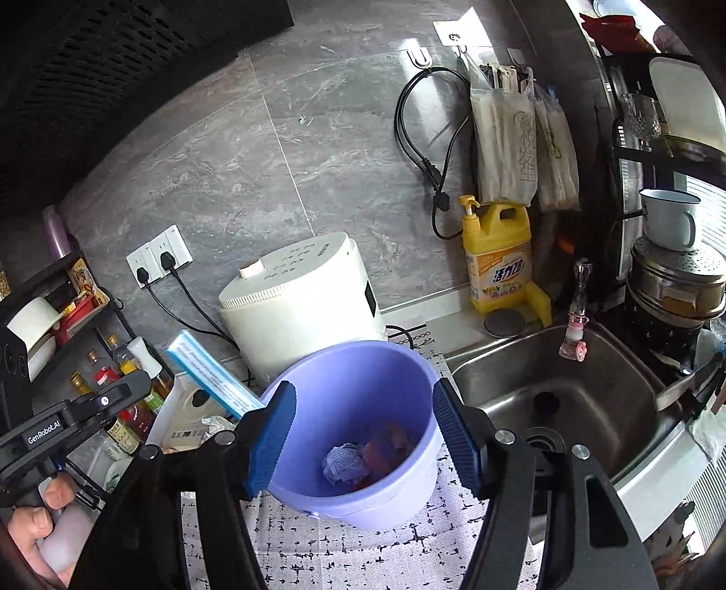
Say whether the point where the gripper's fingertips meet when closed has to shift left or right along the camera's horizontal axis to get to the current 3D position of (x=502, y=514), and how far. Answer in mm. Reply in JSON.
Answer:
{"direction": "right", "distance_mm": 31}

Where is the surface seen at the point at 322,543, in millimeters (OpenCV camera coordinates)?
(-51, 292, 256)

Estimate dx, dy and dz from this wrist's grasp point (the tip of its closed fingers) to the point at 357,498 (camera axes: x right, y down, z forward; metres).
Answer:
(-0.005, 0.094, 0.034)

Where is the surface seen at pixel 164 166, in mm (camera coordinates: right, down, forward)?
(-395, -289, 395)

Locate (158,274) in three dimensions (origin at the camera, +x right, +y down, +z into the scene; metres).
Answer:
(-0.450, -0.080, 0.490)

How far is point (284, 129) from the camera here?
1.326 ft

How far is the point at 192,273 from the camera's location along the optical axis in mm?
511

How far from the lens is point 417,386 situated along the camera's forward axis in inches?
10.73

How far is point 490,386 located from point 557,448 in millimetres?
198

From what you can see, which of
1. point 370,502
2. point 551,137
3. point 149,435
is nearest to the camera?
point 370,502

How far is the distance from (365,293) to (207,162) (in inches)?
15.47

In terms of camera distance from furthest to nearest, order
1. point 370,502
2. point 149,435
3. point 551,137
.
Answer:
point 149,435, point 551,137, point 370,502

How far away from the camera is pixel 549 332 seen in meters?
0.448

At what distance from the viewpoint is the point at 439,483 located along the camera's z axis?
0.292 metres

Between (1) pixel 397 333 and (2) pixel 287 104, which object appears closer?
(2) pixel 287 104

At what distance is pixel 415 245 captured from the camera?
533mm

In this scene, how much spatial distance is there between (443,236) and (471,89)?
0.291 meters

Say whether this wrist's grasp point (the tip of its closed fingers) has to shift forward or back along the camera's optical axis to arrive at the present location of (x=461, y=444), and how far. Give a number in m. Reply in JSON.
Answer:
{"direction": "back", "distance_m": 0.049}

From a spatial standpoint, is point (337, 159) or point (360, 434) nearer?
point (360, 434)

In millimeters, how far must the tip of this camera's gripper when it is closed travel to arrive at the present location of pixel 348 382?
213

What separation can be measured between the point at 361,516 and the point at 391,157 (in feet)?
1.728

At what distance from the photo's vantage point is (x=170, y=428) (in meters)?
0.482

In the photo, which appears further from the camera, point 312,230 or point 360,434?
point 312,230

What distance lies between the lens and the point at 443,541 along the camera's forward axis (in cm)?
22.2

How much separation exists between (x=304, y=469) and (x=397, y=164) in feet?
1.652

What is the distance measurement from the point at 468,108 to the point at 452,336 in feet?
1.487

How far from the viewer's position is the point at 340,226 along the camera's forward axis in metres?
0.504
